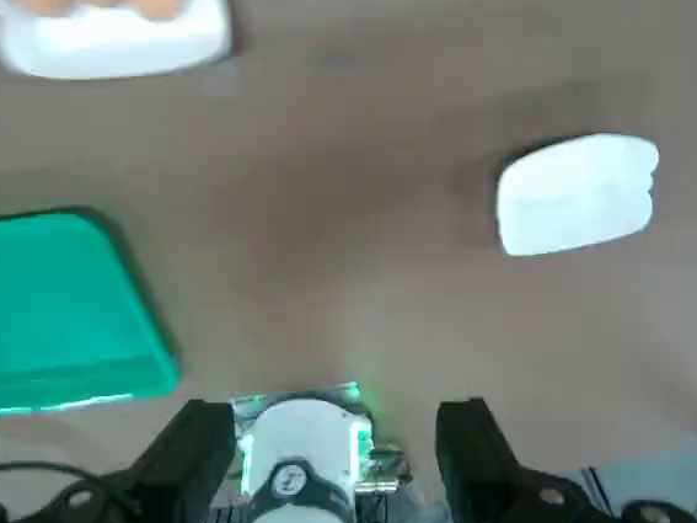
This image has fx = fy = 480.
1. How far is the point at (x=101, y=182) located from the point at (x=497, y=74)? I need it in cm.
The distance from the point at (x=101, y=182) to the point at (x=497, y=74) is 38.2 cm.
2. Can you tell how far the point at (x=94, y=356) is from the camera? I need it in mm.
The distance between the lens and the point at (x=94, y=356) is 599 mm.
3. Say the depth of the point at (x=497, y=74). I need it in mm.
Seen from the camera, the point at (x=497, y=74) lies at a depth of 408 mm.
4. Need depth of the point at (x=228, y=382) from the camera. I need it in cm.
The point at (x=228, y=382) is at a depth of 62.8 cm.
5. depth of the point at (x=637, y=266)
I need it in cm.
The range from the camera to the point at (x=637, y=266) is 52.8 cm.
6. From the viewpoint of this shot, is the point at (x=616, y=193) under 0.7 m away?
Yes.
